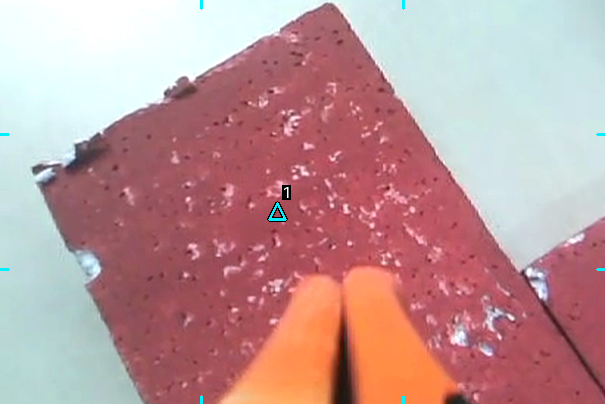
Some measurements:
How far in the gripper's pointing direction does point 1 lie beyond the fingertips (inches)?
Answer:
Approximately 4.4 in.
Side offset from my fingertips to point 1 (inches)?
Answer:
0.9 in to the left.
